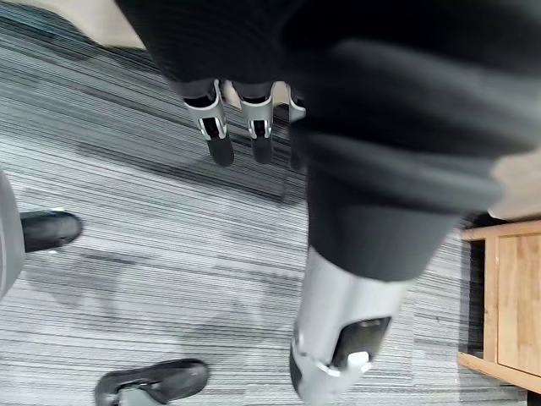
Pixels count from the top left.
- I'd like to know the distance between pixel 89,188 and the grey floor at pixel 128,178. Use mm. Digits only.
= 69
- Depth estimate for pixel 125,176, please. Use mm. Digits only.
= 515
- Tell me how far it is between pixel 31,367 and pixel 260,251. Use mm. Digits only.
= 451
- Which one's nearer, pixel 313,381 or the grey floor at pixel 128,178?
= pixel 313,381
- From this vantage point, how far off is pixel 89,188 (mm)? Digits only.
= 494
